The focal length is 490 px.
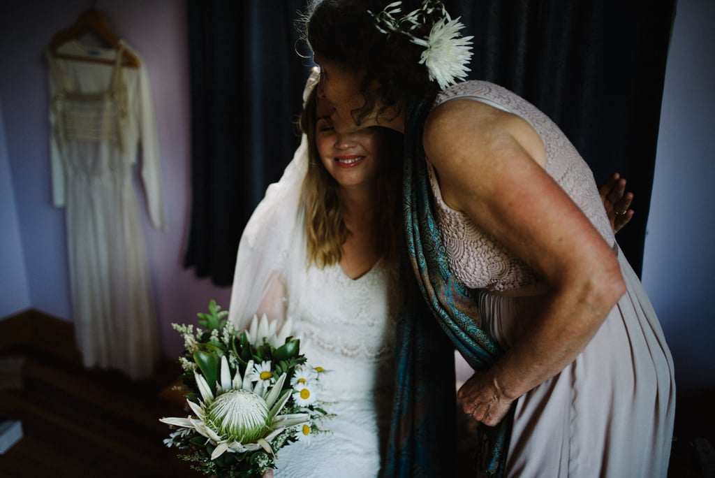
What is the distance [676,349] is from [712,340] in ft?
0.30

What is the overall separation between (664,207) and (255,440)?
3.94ft

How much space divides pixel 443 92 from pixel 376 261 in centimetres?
68

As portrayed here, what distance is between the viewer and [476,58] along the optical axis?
4.75 ft

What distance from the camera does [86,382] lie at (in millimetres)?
2797

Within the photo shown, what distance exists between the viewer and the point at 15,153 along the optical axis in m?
2.97

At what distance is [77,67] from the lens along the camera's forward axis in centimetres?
253

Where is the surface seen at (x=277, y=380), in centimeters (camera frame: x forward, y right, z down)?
(111, -18, 32)

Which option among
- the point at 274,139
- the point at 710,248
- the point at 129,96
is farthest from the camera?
the point at 129,96

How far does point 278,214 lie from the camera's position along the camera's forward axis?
4.79 feet

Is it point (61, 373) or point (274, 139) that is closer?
point (274, 139)

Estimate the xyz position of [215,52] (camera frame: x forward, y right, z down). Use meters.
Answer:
(2.07, -0.61, -0.79)

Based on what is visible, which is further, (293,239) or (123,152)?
(123,152)

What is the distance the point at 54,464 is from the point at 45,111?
1907 mm

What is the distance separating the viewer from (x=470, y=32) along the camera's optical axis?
142 centimetres

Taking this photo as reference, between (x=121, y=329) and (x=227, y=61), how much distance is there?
1.62m

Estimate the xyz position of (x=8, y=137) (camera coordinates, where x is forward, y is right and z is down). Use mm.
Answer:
(2969, -2136, -621)

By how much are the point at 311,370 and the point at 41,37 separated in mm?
2644

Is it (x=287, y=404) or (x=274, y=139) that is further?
(x=274, y=139)

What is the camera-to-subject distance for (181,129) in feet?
8.01

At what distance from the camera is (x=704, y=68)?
1.21 meters

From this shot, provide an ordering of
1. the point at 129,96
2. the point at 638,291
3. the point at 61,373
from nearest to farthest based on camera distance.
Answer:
the point at 638,291, the point at 129,96, the point at 61,373

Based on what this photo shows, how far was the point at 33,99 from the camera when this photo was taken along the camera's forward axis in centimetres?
281
